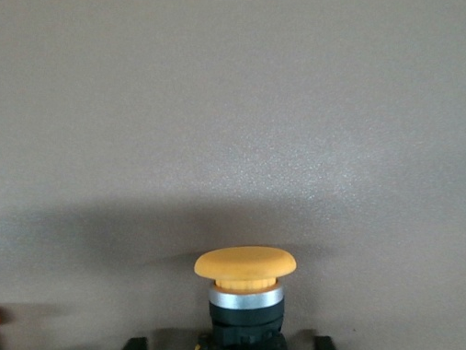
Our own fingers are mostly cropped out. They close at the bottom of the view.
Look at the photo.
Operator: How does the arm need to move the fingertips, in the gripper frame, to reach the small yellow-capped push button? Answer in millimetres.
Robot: Roughly 7 mm to the right, 44 mm up and 24 mm back.
